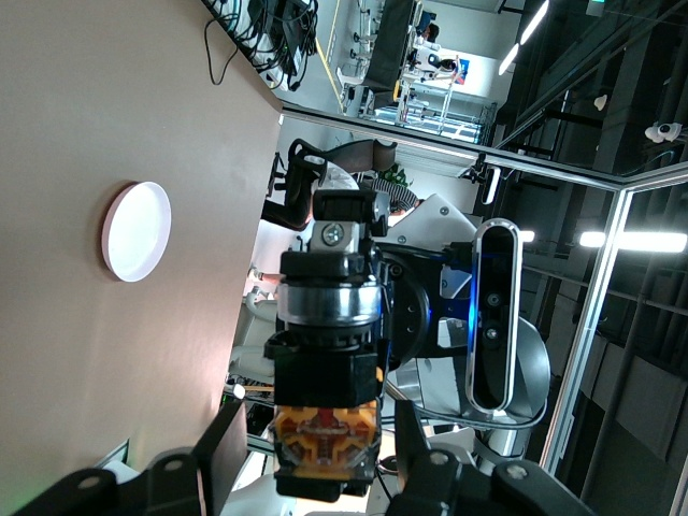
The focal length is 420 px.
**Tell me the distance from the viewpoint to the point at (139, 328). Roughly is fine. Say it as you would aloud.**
eight hundred sixty-two millimetres

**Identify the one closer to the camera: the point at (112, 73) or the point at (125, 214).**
the point at (112, 73)

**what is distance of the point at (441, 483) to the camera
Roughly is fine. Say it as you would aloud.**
one hundred three millimetres

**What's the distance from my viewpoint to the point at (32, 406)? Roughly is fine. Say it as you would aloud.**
six hundred twenty millimetres

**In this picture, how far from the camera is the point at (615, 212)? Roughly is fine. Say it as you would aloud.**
one thousand two hundred ninety-seven millimetres

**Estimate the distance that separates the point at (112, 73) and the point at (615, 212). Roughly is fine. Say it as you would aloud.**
one thousand three hundred seventy-nine millimetres

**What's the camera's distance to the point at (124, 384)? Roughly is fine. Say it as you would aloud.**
eight hundred fifty-eight millimetres

